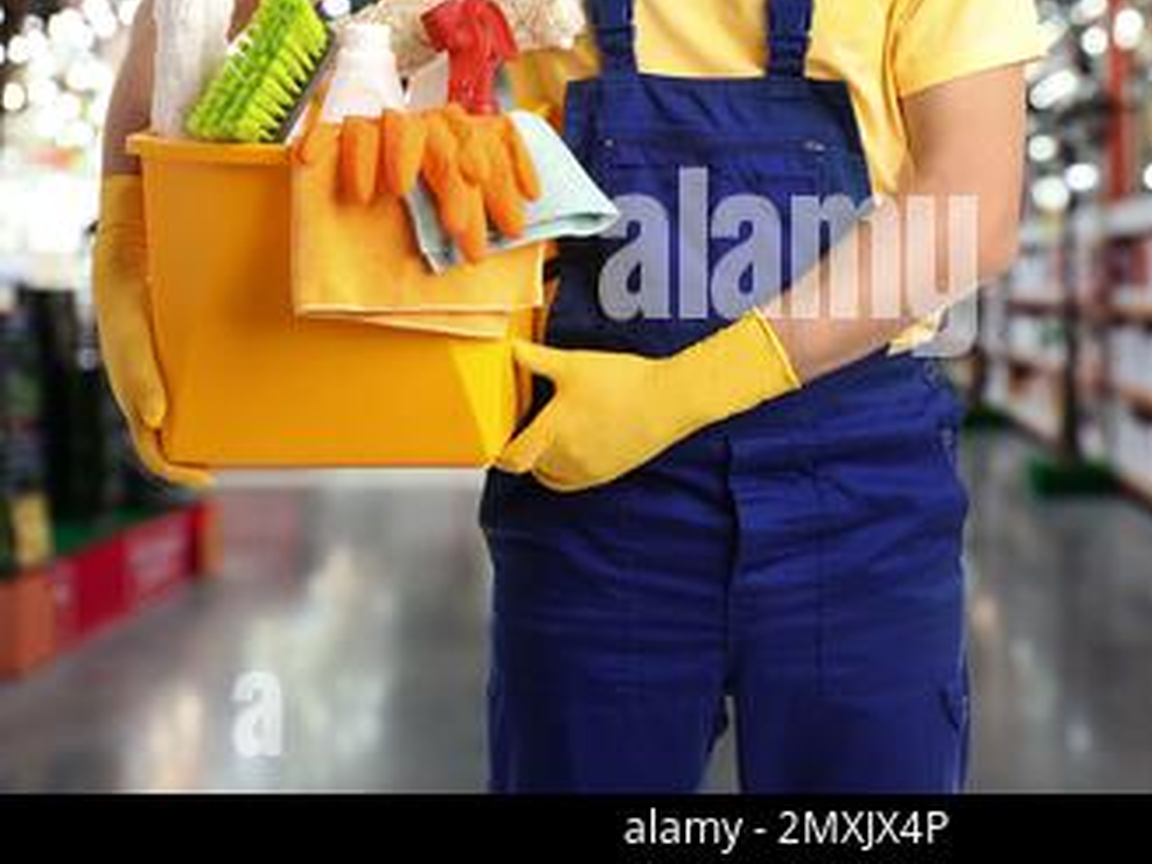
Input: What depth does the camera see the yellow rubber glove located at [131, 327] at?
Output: 1.97 m.
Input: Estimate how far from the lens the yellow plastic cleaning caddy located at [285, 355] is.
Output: 1.86 m.
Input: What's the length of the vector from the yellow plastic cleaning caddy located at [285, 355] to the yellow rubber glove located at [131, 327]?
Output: 0.18 m.
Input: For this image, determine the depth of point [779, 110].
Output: 2.07 m.
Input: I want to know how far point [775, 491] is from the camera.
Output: 2.13 m.
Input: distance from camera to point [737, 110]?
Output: 2.07 m.
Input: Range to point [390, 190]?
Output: 1.80 m.
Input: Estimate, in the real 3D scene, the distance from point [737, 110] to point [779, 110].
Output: 0.04 m.
